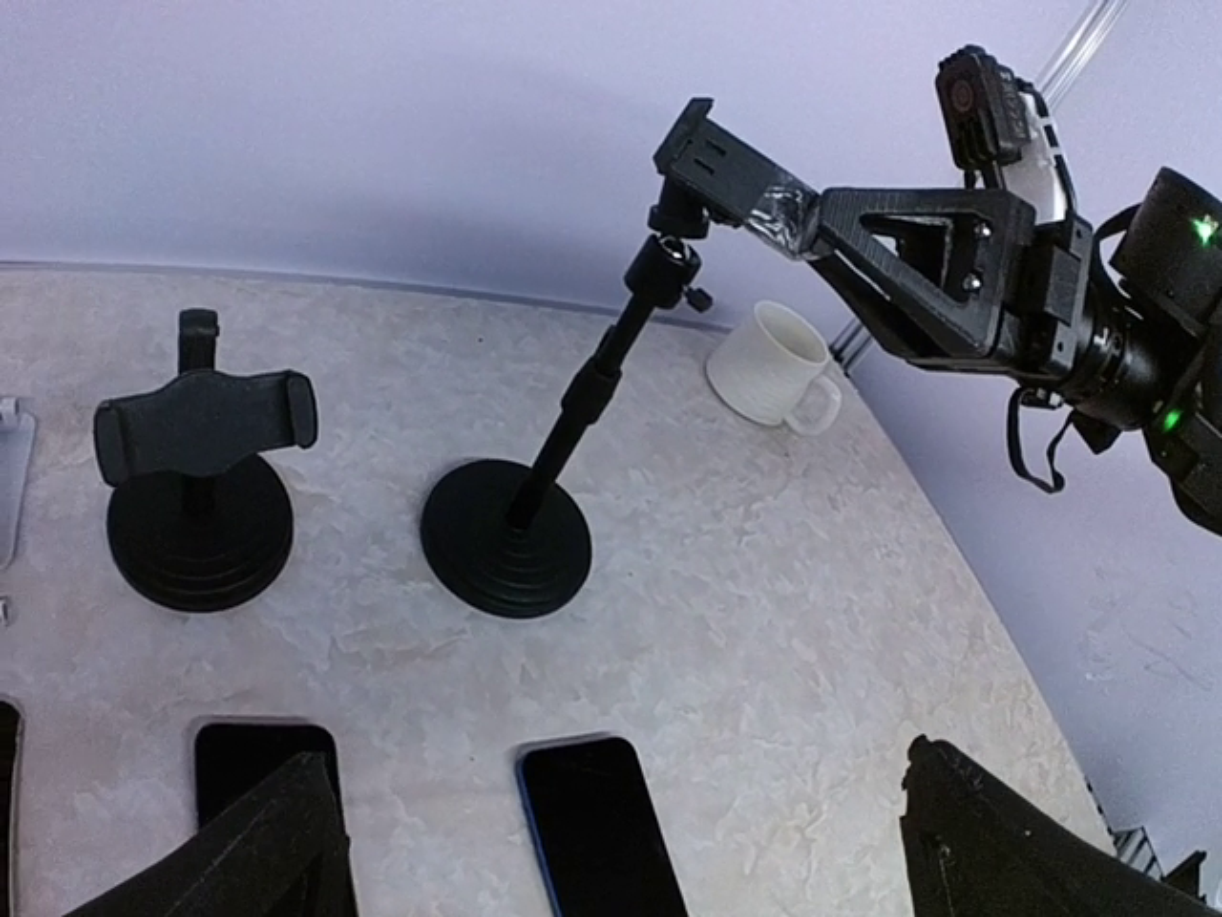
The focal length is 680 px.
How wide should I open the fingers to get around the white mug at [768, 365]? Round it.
5 inches
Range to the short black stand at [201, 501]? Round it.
13 inches
